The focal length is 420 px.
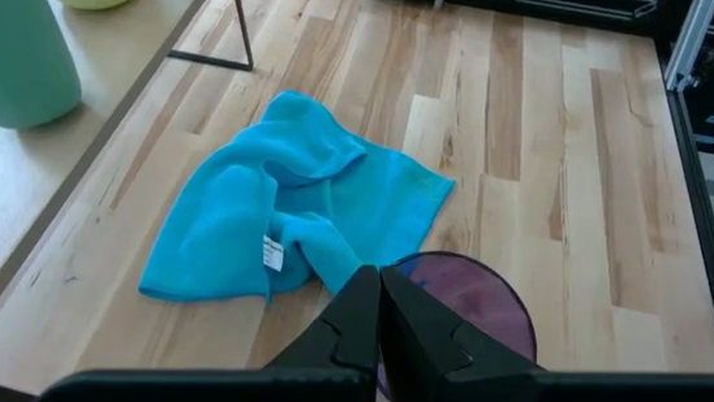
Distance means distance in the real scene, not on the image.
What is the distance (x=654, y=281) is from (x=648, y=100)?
0.260 m

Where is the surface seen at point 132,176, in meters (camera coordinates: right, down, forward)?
(-0.237, -0.026, 0.436)

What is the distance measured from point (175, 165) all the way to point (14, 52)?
19.2 cm

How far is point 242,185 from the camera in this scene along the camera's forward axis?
1.287ft

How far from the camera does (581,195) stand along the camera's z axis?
18.18 inches

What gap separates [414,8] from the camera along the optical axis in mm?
621

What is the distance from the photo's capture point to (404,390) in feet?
0.251

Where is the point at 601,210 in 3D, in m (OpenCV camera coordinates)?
(0.259, 0.010, 0.453)

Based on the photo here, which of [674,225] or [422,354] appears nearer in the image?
[422,354]

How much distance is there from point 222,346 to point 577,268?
1.120ft

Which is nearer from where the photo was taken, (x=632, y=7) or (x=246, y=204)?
(x=246, y=204)

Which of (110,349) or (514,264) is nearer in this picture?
(110,349)

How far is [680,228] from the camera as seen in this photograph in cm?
44.7

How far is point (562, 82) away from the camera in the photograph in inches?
21.89

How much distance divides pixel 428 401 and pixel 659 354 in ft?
1.367

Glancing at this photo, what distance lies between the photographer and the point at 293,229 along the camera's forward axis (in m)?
0.343

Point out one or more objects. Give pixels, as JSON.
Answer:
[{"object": "tumbler", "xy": [473, 295]}]

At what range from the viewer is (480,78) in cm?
55.0
